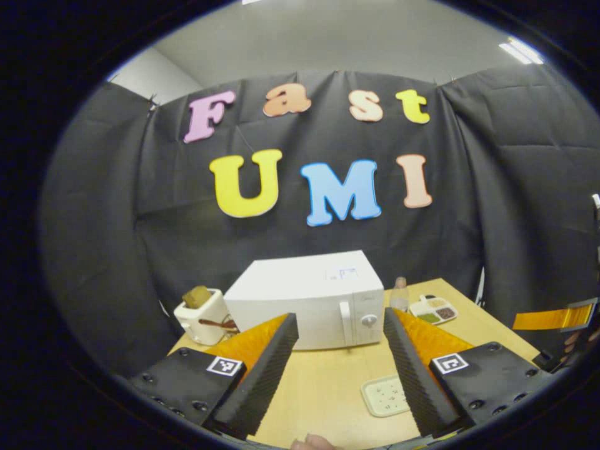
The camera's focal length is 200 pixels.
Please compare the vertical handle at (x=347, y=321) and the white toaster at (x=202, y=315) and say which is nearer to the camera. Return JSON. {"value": "vertical handle"}
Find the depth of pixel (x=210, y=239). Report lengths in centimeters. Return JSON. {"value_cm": 92.4}
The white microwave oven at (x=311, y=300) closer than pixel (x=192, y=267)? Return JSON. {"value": true}
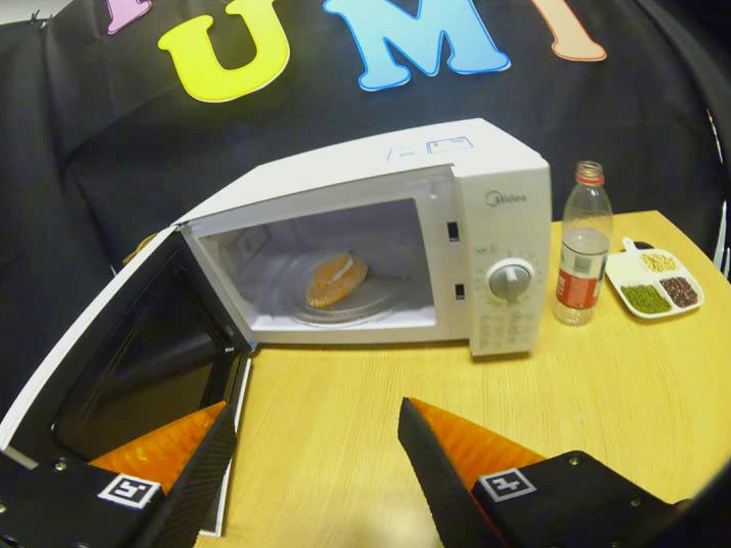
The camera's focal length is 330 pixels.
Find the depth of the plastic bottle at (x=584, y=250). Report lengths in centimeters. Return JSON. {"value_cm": 30.1}
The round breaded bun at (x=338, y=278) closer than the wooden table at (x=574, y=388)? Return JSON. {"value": false}
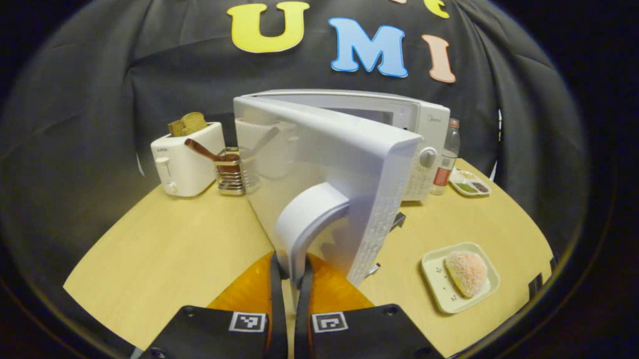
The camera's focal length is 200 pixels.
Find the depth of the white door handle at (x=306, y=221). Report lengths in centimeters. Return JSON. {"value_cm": 10.2}
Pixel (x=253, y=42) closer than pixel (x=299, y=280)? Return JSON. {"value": false}
